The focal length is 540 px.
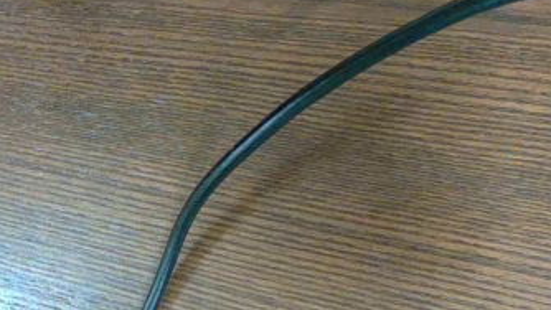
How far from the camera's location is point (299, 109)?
0.165 meters

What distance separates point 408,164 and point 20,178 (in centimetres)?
13.6

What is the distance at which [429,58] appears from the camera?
0.156 m

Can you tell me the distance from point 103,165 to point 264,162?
0.058m

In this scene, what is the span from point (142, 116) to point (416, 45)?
3.62 inches

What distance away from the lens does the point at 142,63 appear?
0.184 m

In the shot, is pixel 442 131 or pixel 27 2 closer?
pixel 442 131

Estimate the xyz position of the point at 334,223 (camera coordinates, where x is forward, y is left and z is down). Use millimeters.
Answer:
(161, -18, 21)

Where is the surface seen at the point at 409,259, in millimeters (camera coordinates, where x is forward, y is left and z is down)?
(153, -39, 31)

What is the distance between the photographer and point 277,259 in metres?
0.165

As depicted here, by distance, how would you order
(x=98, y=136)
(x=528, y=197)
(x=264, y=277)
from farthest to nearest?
1. (x=98, y=136)
2. (x=264, y=277)
3. (x=528, y=197)

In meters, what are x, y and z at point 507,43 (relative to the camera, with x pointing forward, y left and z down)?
(0.149, -0.066, -0.032)

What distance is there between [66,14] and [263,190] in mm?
97

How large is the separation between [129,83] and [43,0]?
4.8 cm

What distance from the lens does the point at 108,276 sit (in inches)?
7.20

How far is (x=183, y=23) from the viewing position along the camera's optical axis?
7.12 inches

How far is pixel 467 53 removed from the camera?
0.152 meters

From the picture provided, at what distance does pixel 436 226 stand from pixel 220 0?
0.325 ft

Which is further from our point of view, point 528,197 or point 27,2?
point 27,2

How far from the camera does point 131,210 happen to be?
0.182m

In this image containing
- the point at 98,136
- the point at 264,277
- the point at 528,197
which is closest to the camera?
the point at 528,197

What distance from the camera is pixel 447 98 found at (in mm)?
153
